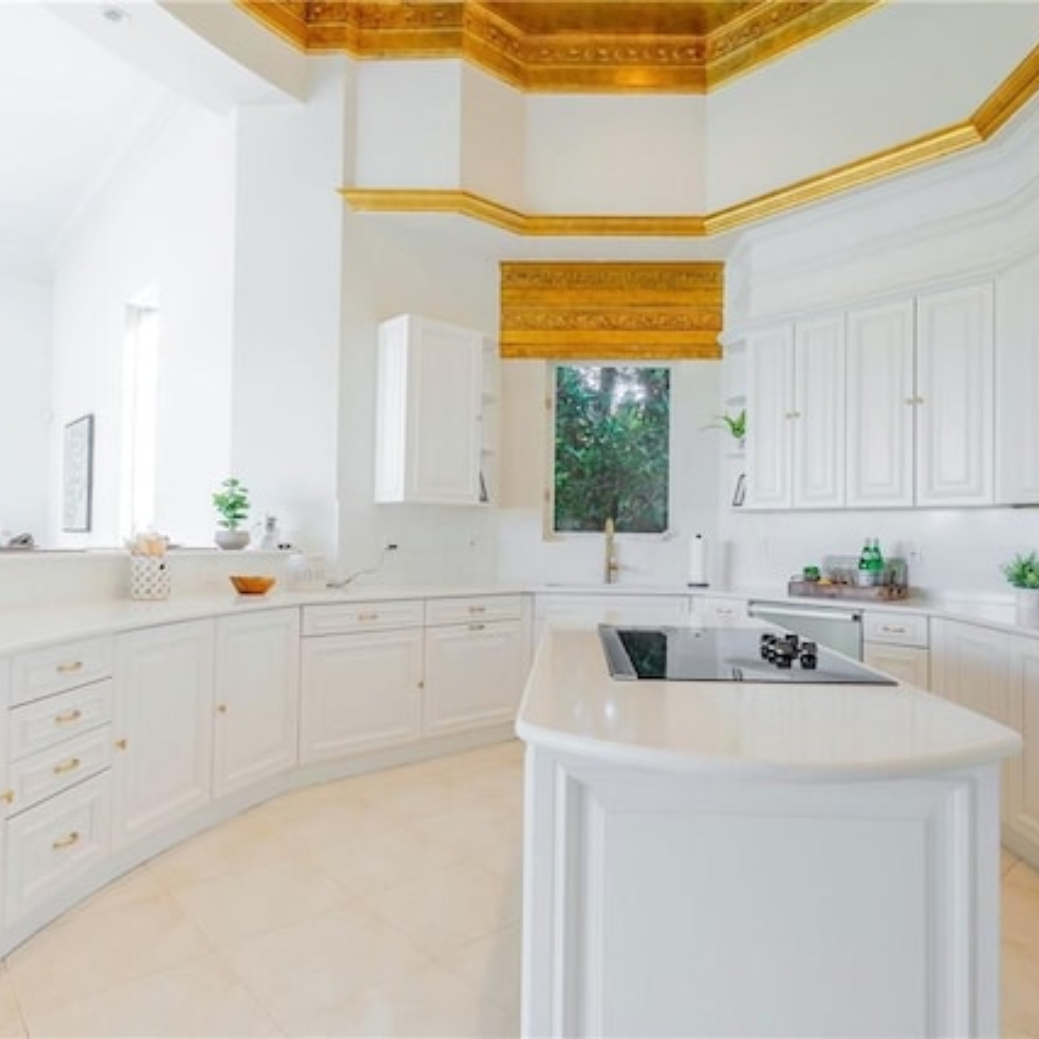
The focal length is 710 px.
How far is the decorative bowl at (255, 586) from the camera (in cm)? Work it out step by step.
Edge pixels: (229, 582), (276, 582)
Actual size ≈ 21.6 cm
Size in the image = 276 - 229 = 47 px
Depth = focal length · actual size / size in the image = 710 · 21.6 / 47 = 326.3 cm
